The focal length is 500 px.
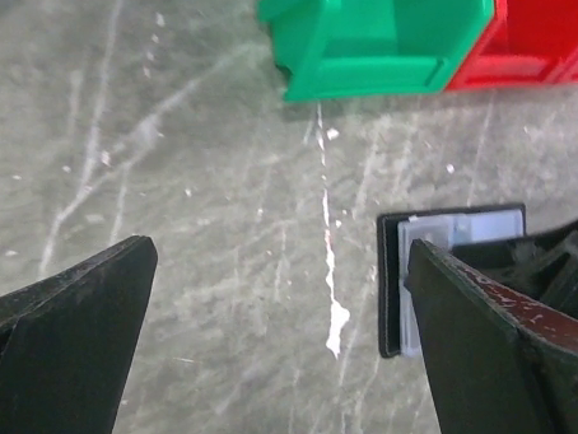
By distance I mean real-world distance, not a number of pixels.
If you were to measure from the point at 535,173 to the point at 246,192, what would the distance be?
278mm

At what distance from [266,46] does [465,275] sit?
227 millimetres

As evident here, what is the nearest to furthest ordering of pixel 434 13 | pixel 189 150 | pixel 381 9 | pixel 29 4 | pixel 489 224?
1. pixel 29 4
2. pixel 189 150
3. pixel 434 13
4. pixel 381 9
5. pixel 489 224

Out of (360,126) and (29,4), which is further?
(360,126)

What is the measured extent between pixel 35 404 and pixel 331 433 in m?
0.294

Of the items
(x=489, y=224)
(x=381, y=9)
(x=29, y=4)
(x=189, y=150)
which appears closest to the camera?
(x=29, y=4)

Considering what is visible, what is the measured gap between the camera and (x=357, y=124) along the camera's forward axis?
342 mm

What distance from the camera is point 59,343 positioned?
3.86 inches

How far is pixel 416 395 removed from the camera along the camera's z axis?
1.265ft

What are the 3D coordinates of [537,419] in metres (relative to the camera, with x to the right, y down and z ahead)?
(0.041, 0.033, 0.083)

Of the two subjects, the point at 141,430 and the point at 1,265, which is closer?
the point at 1,265

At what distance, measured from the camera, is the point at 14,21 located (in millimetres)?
240

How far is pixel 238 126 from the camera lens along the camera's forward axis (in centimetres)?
30.1

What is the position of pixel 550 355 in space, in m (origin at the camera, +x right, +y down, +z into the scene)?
(0.041, 0.022, 0.079)

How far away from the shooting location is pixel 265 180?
31.2 cm

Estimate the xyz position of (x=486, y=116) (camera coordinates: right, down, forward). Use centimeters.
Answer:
(16.3, -8.3, 40.2)

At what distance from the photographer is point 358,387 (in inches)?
14.11

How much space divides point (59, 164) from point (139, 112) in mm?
50

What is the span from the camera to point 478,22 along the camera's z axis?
289 millimetres

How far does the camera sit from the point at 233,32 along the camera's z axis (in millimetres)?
294

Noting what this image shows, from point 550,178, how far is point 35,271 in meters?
0.419

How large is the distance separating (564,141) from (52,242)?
0.433 m

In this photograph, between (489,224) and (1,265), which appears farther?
(489,224)
